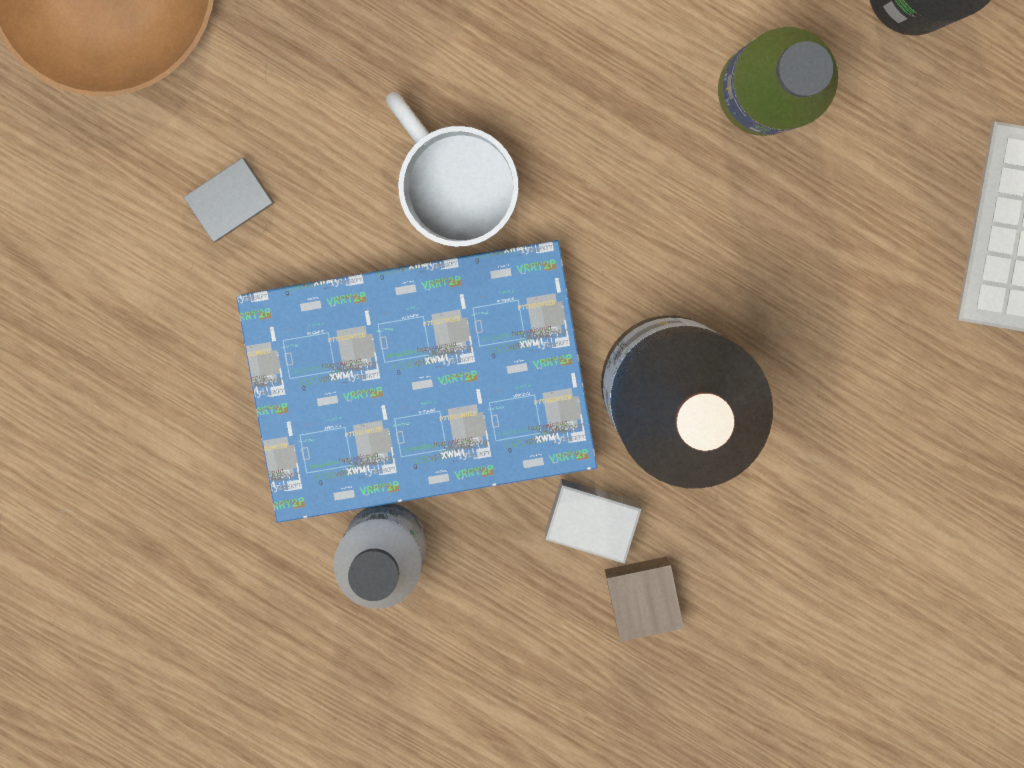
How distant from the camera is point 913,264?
1624mm

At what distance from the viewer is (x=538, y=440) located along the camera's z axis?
1.569 meters

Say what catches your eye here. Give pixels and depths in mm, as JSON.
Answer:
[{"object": "bottle", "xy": [380, 556], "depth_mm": 1486}]

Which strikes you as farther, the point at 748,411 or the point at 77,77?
the point at 77,77

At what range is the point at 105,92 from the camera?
158.2 centimetres

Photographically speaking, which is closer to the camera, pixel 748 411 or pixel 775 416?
pixel 748 411

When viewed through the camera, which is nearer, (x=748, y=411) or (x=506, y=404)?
(x=748, y=411)

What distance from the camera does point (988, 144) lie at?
161.4 centimetres

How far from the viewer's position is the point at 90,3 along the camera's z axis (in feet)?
5.276

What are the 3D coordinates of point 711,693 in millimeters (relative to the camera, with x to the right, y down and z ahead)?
(131, 204, 1643)

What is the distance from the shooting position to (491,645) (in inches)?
64.59

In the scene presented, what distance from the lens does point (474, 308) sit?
156.4cm

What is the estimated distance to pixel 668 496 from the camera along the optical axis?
1.634 metres

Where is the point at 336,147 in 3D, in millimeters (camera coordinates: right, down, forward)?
(-114, -153, 1618)

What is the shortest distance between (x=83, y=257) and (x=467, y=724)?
39.5 centimetres

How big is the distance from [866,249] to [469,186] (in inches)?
10.28

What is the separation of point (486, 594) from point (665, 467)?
0.291 meters

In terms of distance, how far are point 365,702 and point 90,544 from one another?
0.208 m
